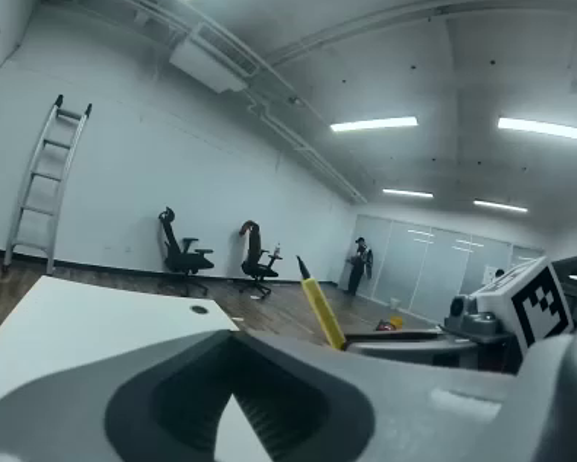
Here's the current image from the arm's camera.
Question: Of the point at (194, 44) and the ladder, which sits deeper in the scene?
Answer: point at (194, 44)

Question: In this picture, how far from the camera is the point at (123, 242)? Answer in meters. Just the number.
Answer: 2.24

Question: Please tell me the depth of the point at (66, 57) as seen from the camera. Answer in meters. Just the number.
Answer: 1.27

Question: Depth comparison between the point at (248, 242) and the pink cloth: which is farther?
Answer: Pink cloth not visible.

